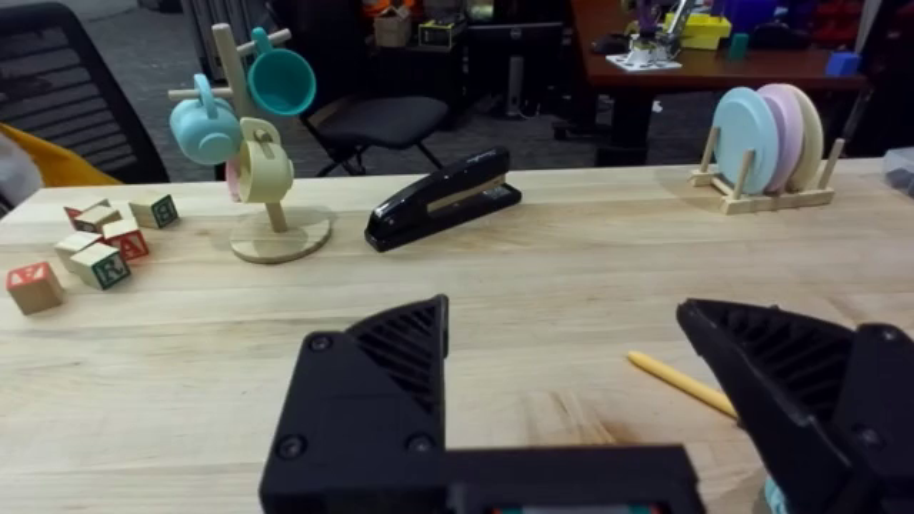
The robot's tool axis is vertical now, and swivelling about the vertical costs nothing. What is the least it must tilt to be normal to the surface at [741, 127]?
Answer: 83 degrees
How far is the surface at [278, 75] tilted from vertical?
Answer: 1 degree
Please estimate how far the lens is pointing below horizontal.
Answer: 35 degrees
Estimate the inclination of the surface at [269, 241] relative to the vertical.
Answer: 89 degrees
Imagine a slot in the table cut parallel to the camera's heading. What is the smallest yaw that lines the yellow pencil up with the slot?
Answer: 45 degrees
